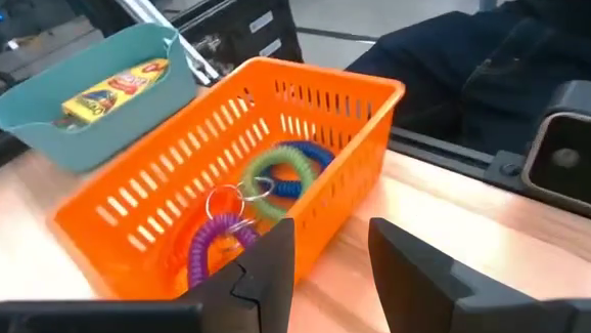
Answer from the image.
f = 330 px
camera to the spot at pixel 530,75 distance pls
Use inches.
Close to 18.4 inches.

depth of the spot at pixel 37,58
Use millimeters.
Roughly 3031 millimeters from the viewpoint.

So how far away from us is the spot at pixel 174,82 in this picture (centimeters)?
30.1 centimeters.

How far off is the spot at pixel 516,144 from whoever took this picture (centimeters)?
That's 44.6 centimeters.

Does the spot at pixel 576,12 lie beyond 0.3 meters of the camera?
yes

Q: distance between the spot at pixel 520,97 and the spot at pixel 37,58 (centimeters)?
Best guess: 378.5 centimeters.

